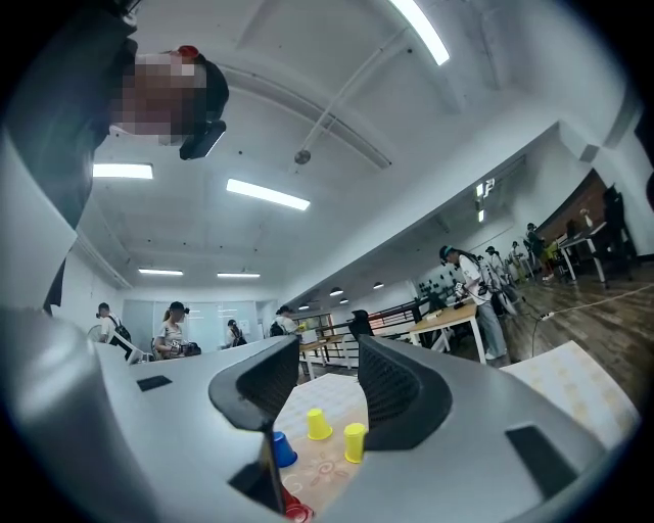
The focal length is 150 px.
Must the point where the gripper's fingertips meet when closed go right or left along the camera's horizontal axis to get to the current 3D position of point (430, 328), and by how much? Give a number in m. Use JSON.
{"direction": "right", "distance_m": 1.149}

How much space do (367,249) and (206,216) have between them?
3592mm

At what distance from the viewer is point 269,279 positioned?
5.67 m

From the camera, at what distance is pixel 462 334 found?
2.19 meters

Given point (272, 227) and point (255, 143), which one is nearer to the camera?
point (255, 143)

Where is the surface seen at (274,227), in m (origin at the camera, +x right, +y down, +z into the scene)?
(-1.398, -0.892, 3.877)

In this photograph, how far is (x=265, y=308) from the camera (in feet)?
16.94

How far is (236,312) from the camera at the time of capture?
4.54m

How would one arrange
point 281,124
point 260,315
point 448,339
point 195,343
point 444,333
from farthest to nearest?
1. point 260,315
2. point 195,343
3. point 448,339
4. point 444,333
5. point 281,124

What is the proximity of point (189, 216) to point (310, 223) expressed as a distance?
9.675 feet

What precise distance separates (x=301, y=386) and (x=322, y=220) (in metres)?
3.76

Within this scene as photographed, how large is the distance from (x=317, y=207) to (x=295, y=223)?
2.435 feet

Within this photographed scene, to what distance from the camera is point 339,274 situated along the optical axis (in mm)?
3711

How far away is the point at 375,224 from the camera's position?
9.119 ft

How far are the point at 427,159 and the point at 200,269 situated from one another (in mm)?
6571

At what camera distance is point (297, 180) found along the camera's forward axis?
2.77 m

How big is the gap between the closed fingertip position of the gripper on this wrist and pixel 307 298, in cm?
562.1

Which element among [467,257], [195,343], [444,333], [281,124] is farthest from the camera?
[195,343]

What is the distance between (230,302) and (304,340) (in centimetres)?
318.1

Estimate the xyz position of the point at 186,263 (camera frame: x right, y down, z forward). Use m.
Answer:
(-4.674, 0.055, 4.072)

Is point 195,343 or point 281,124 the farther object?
point 195,343

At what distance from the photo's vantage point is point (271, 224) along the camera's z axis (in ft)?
12.29

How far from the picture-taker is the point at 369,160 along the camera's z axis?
7.885 ft

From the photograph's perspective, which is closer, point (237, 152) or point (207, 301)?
point (237, 152)

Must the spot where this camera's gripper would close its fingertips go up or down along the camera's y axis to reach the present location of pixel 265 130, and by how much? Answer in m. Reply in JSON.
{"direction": "up", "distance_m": 1.979}

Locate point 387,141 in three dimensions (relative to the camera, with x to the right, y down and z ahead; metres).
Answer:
(1.021, -2.046, 2.153)

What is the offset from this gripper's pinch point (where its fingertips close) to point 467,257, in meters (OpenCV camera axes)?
(1.651, -0.094, 1.353)
